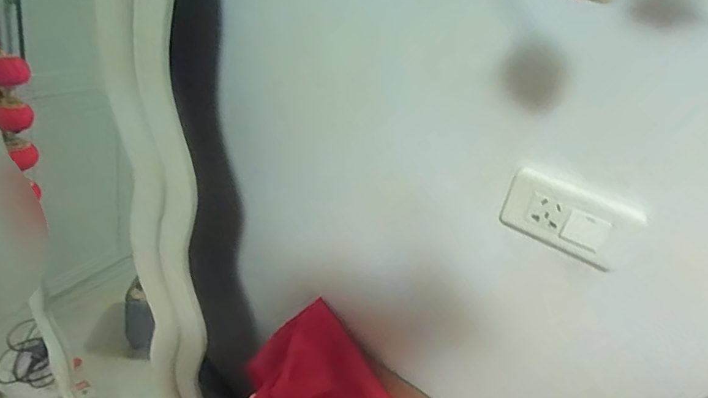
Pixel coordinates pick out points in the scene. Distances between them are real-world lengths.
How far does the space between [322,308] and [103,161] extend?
3.798ft

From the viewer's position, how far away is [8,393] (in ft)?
4.16

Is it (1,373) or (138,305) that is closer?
(1,373)

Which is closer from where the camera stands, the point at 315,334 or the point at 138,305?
the point at 315,334

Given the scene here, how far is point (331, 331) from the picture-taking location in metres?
0.73

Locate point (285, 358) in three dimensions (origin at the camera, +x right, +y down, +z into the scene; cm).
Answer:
(-10.8, 25.0, 72.1)

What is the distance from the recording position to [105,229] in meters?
1.64

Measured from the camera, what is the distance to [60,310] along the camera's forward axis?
1645 millimetres

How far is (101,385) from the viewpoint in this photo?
60.67 inches

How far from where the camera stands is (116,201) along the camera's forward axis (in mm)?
1621

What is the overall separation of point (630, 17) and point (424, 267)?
0.52 metres

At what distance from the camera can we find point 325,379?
71.8 cm

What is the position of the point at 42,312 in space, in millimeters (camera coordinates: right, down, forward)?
(-708, 257, 1042)

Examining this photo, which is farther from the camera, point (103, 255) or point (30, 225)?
point (103, 255)

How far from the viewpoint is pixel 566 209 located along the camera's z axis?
421mm

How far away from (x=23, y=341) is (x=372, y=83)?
123.4 cm

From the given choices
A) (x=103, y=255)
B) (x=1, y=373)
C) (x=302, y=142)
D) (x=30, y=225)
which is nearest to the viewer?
(x=302, y=142)

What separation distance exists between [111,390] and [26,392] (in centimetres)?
31.5

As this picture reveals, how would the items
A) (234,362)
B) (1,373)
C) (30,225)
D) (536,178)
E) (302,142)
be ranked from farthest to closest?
(1,373), (30,225), (234,362), (302,142), (536,178)

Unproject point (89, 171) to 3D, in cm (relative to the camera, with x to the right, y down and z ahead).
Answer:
(-90.4, -9.7, 154.6)

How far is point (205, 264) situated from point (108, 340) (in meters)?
0.98

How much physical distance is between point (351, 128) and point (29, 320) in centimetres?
110.7

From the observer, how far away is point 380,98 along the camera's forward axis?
30.22 inches
